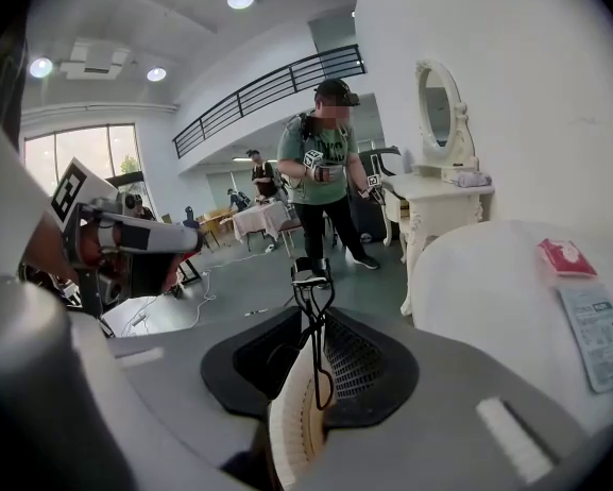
Pixel [398, 106] — depth?
Answer: Depth: 1.293 meters.
Estimate the distance between the camera and pixel [308, 96].
Answer: Close to 2.528 meters.
Checking: how far is pixel [415, 315] from my camera right now?
Answer: 0.152 meters or so.
What distance separates pixel [424, 138] from the camera?
Answer: Roughly 0.941 meters.
Estimate the true distance between pixel [424, 138] and pixel [449, 240].
Answer: Just about 1.278 meters.
what is distance between pixel [257, 301] and pixel [421, 217]
Answer: Just about 1.469 meters.
Work out which of pixel [257, 301] and pixel [421, 217] is closer to the camera.
Answer: Closer: pixel [421, 217]
